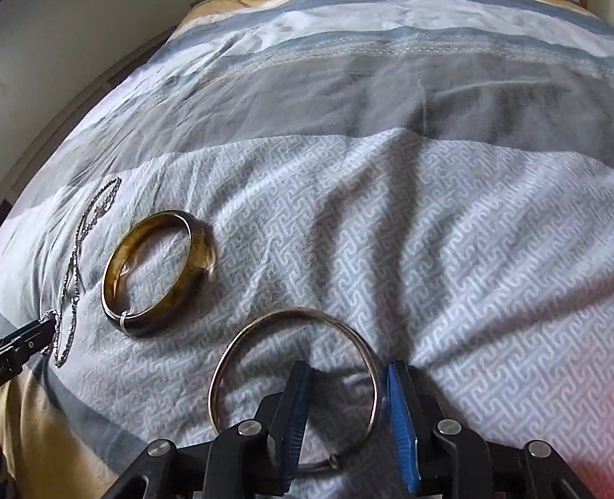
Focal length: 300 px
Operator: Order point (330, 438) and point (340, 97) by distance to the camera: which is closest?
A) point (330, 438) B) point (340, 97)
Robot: A
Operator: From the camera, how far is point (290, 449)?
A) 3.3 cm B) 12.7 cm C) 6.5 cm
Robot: C
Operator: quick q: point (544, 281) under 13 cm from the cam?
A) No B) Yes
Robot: B
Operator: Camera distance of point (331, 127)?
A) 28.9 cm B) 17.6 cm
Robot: B
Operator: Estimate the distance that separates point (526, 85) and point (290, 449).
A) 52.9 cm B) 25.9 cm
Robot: B
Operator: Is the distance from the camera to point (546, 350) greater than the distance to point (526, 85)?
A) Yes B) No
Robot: B
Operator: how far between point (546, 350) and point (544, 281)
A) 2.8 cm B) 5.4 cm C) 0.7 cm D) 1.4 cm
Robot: A
